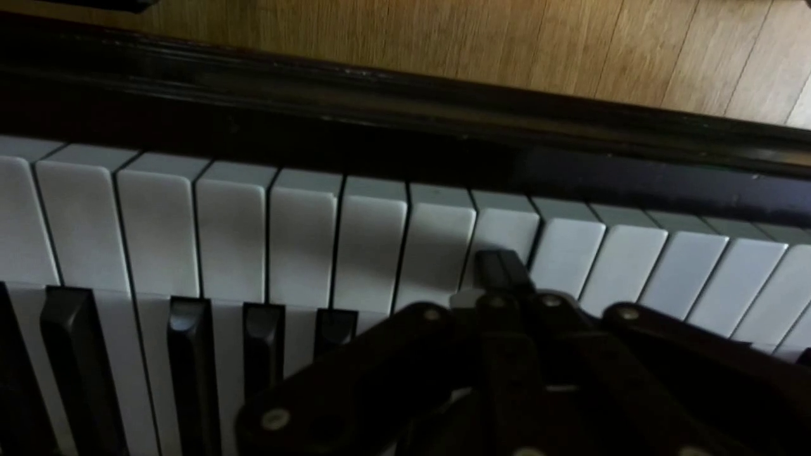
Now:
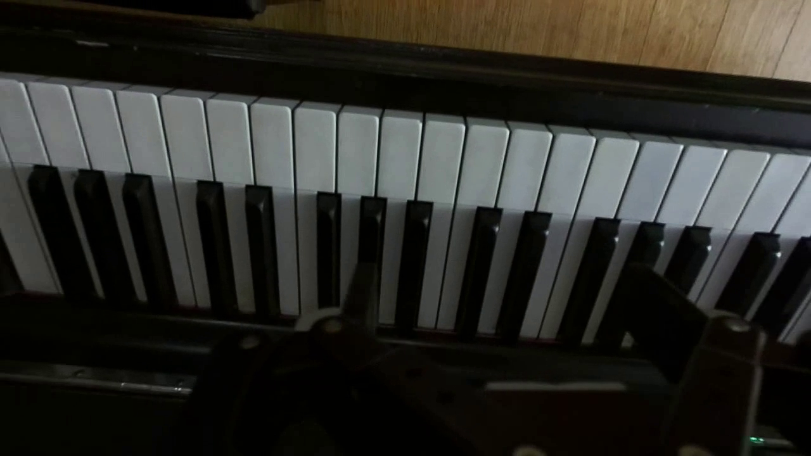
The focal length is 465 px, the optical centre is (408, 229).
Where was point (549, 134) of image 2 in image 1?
[534, 216]
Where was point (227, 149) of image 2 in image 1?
[4, 230]
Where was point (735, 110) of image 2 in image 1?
[793, 183]
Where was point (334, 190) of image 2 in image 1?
[199, 293]
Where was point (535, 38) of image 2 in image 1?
[492, 51]
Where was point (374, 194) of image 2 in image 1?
[264, 299]
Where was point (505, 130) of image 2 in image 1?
[470, 211]
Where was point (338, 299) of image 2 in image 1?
[218, 440]
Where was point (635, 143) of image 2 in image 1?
[661, 233]
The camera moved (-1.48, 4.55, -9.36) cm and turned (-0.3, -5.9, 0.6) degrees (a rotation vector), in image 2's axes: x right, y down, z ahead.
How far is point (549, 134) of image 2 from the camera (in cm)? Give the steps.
Match in image 1: (534, 216)
Lens distortion: small
Without the rotation = (534, 216) rotated by (0.3, 5.9, -0.6) degrees = (587, 211)
Shift in y = 211 − 134 = 77 px
Pixels from centre = 211 − 229 = -18 px
Depth = (focal length × move down − pixels from centre × move ahead) / shift = (465 × 4.55 − (-18) × (-9.36)) / 77 = (2115.75 − 168.48) / 77 = 1947.27 / 77 = 25.3 cm
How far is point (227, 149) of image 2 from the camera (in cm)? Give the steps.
Match in image 1: (4, 230)
Lens distortion: small
Without the rotation = (4, 230) rotated by (0.3, 5.9, -0.6) degrees = (81, 231)
Shift in x = 81 − 227 = -146 px
Pixels from centre = 81 − 408 = -327 px
Depth = (focal length × move right − pixels from centre × move ahead) / shift = (465 × (-1.48) − (-327) × (-9.36)) / (-146) = (-688.2 − 3060.72) / (-146) = -3748.92 / (-146) = 25.7 cm
